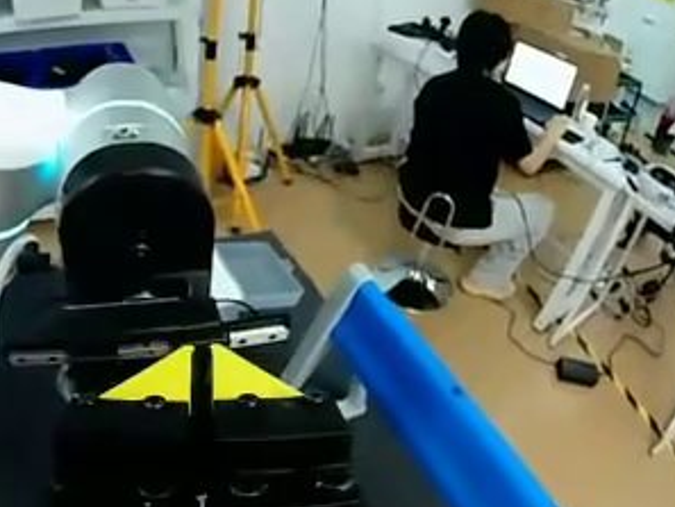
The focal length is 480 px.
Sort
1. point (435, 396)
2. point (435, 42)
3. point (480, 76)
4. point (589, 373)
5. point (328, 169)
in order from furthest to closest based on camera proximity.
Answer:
point (328, 169)
point (435, 42)
point (589, 373)
point (480, 76)
point (435, 396)

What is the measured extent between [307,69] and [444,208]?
1425 mm

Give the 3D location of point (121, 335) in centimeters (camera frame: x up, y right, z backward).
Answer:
(-3.8, -9.0, -19.0)

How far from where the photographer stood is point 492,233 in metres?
1.69

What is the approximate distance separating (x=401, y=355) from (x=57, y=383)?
44.7 cm

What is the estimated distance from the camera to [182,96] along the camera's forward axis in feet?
6.24

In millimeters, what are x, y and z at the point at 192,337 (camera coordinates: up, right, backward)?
(-38, -63, -204)

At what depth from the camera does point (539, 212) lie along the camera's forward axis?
5.807ft

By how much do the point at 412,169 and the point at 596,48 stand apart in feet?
7.79

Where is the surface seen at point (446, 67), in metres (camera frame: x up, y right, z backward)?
(0.826, 0.542, -2.078)

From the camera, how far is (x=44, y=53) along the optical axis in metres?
1.73

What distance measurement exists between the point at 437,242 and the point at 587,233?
0.62 metres

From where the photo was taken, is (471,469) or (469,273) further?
(469,273)

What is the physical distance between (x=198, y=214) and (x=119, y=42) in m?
2.23

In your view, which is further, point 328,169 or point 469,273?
point 328,169

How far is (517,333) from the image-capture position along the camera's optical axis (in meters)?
1.97

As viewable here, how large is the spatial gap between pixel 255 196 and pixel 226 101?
53.2 cm

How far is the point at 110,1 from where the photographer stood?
1.39 metres

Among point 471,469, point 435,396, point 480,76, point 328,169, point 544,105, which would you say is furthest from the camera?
point 328,169

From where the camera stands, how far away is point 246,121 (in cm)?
209.6

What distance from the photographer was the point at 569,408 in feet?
5.50

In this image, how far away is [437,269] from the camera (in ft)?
7.11

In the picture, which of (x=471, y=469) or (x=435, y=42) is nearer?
(x=471, y=469)
